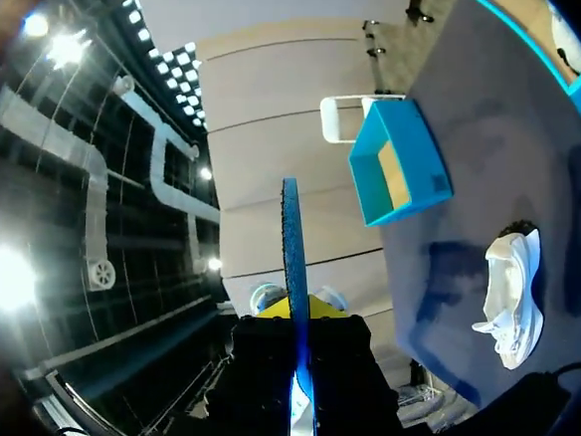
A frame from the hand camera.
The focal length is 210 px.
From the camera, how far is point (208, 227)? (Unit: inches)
245.4 in
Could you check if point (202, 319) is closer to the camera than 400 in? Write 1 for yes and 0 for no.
1
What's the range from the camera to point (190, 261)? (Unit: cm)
580.3 cm
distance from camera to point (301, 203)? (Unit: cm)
197.4 cm
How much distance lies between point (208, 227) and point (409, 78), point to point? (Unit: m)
6.284 m
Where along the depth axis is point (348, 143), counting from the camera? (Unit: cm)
191.6 cm
